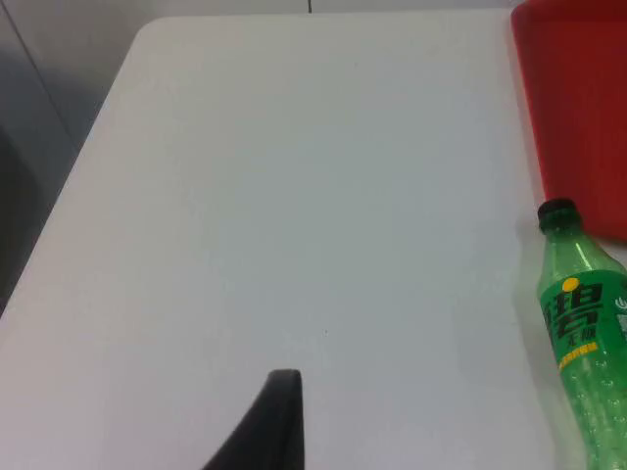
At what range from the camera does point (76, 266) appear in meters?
0.51

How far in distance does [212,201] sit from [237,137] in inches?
3.49

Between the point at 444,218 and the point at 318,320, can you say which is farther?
the point at 444,218

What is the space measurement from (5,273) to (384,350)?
74.7cm

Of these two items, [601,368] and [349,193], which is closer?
[601,368]

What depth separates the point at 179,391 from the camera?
16.89 inches

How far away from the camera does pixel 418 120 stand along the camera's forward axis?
0.60 m

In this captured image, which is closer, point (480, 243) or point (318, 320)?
point (318, 320)

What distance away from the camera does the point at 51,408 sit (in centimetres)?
42.7

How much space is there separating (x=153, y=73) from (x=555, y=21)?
46.0 centimetres

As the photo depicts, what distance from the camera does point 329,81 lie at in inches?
25.62

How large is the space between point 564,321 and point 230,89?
0.42m

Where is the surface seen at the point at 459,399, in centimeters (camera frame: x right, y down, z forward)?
(9.7, 10.5, 41.1)

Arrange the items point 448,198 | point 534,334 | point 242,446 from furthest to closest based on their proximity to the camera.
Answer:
point 448,198 → point 534,334 → point 242,446

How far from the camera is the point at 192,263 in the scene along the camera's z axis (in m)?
0.50

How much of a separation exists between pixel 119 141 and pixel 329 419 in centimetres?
36.6

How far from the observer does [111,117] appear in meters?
0.64

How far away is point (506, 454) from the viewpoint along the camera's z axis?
0.39 meters

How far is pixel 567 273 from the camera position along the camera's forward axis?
1.356 feet

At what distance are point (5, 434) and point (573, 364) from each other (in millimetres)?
381

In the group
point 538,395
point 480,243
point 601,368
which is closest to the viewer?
point 601,368

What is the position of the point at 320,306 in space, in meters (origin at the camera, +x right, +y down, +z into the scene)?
(0.003, 0.048, 0.466)

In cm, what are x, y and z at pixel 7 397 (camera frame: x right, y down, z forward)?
(-22.3, 10.9, 43.6)
